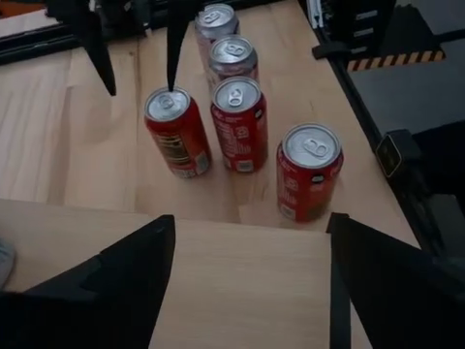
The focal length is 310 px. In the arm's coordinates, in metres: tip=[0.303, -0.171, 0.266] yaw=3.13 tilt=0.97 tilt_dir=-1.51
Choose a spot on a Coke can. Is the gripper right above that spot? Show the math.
Coke can: at (232, 58)
Going straight down, the gripper lands at: (264, 313)
Error right in the image ≈ -0.018 m
Error up in the image ≈ 0.289 m
Image right, in the arm's axes = (cos(yaw), sin(yaw)) = (cos(3.13), sin(3.13)) = (-1.000, 0.012)
Image up, in the arm's axes = (-sin(yaw), cos(yaw)) = (-0.012, -1.000)
Move = error right × image right + error up × image up = -0.018 × (-1.000, 0.012) + 0.289 × (-0.012, -1.000) = (0.015, -0.289) m
Goal = tip + move = (0.303, -0.171) + (0.015, -0.289) = (0.318, -0.460) m
Length of the move = √(0.015² + (-0.289)²) = 0.289 m
Lined up (within 0.02 m)? 0.289 ≥ 0.02, so no
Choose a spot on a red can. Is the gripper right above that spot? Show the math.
Red can: at (172, 119)
Going straight down, the gripper lands at: (264, 313)
Error right in the image ≈ -0.087 m
Error up in the image ≈ 0.204 m
Image right, in the arm's axes = (cos(yaw), sin(yaw)) = (cos(3.13), sin(3.13)) = (-1.000, 0.012)
Image up, in the arm's axes = (-sin(yaw), cos(yaw)) = (-0.012, -1.000)
Move = error right × image right + error up × image up = -0.087 × (-1.000, 0.012) + 0.204 × (-0.012, -1.000) = (0.085, -0.205) m
Goal = tip + move = (0.303, -0.171) + (0.085, -0.205) = (0.388, -0.376) m
Length of the move = √(0.085² + (-0.205)²) = 0.222 m
Lined up (within 0.02 m)? 0.222 ≥ 0.02, so no
